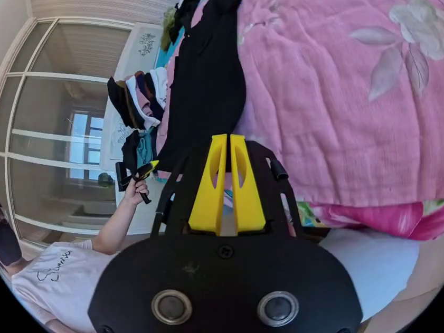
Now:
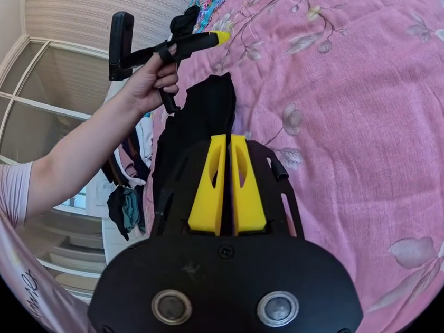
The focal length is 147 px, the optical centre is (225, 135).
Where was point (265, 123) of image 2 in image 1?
[259, 14]
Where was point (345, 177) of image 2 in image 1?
[303, 15]
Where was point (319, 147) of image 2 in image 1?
[288, 9]
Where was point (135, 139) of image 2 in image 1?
[151, 84]
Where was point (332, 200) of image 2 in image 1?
[299, 27]
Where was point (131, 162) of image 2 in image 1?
[147, 101]
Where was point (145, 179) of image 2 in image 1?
[160, 119]
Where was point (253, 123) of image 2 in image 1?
[252, 18]
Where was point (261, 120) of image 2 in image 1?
[256, 14]
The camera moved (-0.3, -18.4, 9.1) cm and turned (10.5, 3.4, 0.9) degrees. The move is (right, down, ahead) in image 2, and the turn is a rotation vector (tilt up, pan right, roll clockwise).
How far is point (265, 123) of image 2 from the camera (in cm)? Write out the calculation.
Match in image 1: (259, 14)
Lens distortion: too large to triangulate
Depth by eye ≈ 19.1 cm
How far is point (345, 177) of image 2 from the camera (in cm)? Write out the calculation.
Match in image 1: (303, 15)
Lens distortion: too large to triangulate
Depth by eye ≈ 10.2 cm
